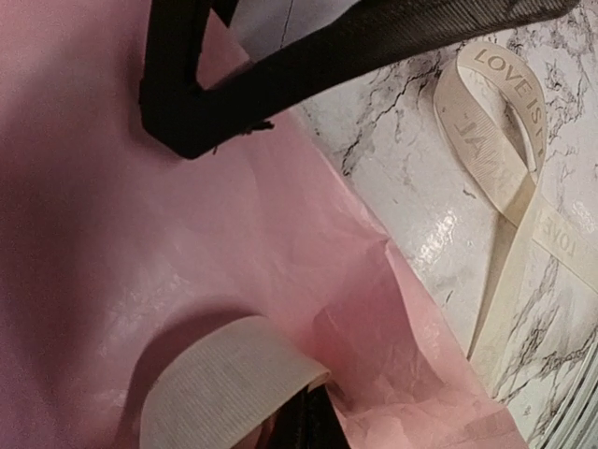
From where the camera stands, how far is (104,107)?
0.302 feet

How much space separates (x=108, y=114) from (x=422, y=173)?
4.86 inches

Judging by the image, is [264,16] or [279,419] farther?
[264,16]

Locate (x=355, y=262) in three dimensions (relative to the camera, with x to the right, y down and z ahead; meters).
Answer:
(0.017, 0.011, 0.105)

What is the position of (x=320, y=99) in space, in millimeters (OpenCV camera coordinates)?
(6, -52, 117)

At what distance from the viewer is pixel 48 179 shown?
0.082 meters

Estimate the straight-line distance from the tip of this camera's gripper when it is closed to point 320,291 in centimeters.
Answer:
3.5

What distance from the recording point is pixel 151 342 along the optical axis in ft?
0.270

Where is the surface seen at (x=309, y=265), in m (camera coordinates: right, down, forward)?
(0.002, 0.011, 0.101)

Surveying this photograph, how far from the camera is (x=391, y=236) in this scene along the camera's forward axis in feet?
0.390

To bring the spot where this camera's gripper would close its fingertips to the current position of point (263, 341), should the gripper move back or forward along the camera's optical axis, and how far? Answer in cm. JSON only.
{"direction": "back", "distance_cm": 2.6}

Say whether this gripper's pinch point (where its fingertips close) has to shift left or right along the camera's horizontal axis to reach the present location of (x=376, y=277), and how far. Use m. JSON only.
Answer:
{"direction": "right", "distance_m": 0.024}

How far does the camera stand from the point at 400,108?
0.402 ft

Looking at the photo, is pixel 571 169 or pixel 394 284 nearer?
pixel 394 284

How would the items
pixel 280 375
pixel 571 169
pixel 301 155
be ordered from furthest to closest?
pixel 571 169
pixel 301 155
pixel 280 375

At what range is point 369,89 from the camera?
0.121 m

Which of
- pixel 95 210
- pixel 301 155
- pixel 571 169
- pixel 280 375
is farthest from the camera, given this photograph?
pixel 571 169

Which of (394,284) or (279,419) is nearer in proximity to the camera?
(279,419)

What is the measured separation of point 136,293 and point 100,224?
25mm

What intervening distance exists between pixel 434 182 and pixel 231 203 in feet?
0.270

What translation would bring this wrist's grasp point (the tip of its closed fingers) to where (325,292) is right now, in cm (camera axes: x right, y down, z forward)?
(0.6, -3.4, 0.7)

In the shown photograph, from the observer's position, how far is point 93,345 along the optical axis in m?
0.076

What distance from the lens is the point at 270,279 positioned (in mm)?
98

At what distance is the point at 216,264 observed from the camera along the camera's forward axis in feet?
0.310

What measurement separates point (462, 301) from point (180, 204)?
11.8 cm

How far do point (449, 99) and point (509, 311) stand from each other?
0.102m

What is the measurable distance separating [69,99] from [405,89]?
13.7cm
